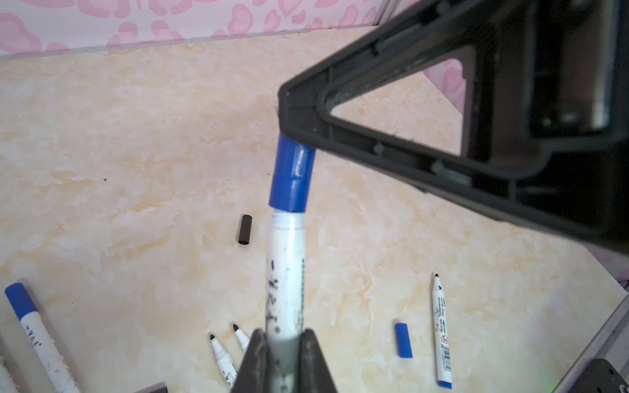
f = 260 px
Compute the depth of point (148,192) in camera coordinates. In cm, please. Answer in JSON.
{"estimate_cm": 31.8}

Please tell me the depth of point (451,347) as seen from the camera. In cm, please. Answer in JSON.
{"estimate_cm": 35.5}

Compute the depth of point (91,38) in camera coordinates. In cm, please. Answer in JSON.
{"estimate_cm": 40.8}

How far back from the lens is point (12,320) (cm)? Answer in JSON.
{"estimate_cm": 21.6}

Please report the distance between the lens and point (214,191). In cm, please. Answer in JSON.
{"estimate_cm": 34.9}

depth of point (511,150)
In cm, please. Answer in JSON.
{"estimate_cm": 6.9}

